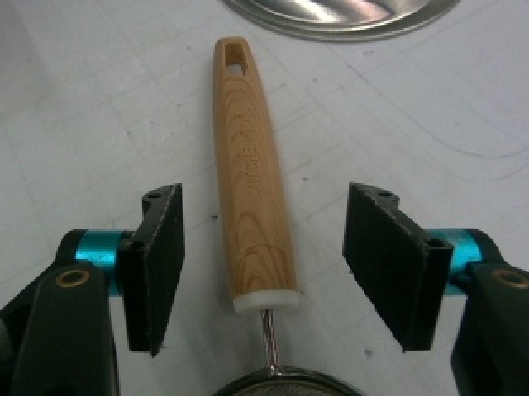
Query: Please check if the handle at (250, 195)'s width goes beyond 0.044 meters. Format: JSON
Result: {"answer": false}
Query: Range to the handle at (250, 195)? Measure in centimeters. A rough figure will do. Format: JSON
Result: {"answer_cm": 12}
